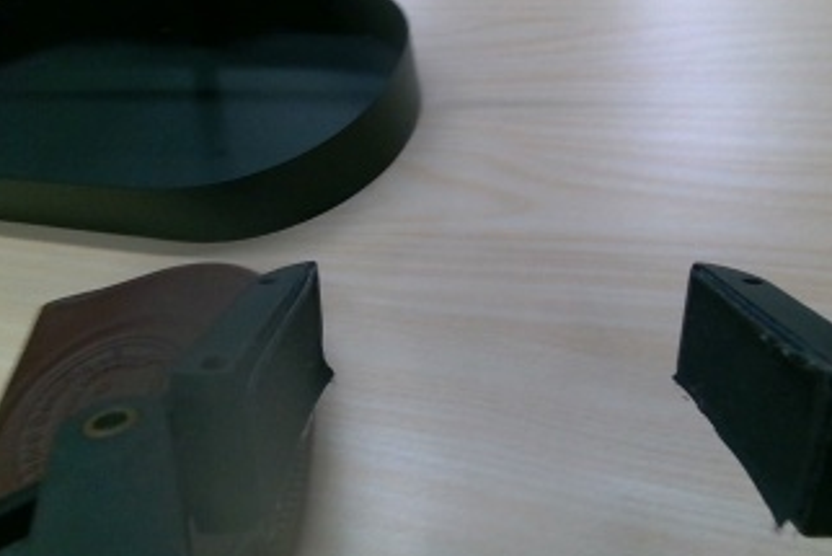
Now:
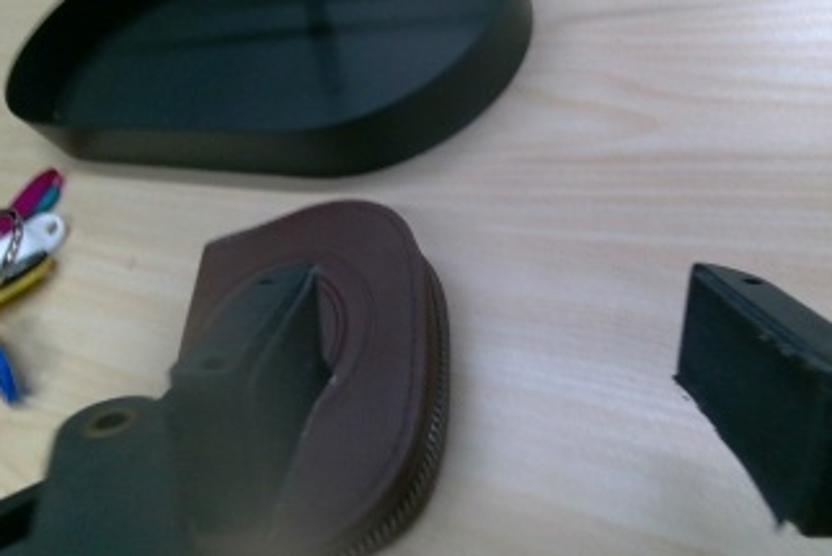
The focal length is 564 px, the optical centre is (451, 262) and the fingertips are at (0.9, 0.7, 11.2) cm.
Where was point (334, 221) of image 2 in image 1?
[201, 283]
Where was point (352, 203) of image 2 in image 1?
[222, 266]
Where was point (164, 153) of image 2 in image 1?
[10, 206]
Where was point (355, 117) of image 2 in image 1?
[236, 178]
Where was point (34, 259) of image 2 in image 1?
out of view
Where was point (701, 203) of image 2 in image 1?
[571, 281]
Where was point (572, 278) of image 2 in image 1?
[445, 352]
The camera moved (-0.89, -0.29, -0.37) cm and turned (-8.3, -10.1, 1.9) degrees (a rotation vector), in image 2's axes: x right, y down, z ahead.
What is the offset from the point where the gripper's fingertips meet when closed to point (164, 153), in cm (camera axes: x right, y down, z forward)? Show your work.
Match in image 1: (10, 206)
Lens distortion: small, but the parallax is too slight for a reliable depth
Depth ≈ 25.7 cm
Right of the camera = (x - centre x) × depth / focal length = (164 - 451) × 25.7 / 564 = -13.1 cm
Down from the camera = (y - centre y) × depth / focal length = (153 - 262) × 25.7 / 564 = -5.0 cm
Offset = (right, down, depth) - fingertips = (-13.1, -5.0, 25.7) - (0.9, 0.7, 11.2) = (-14.0, -5.7, 14.5) cm
Between the fingers? no
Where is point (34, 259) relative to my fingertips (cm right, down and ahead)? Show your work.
Match in image 1: out of view, so can't triangulate
Depth ≈ 25.3 cm
Right of the camera ≈ -18.9 cm
Down from the camera ≈ -0.1 cm
Offset = (right, down, depth) - fingertips = (-18.9, -0.1, 25.3) - (0.9, 0.7, 11.2) = (-19.8, -0.8, 14.1) cm
Between the fingers? no
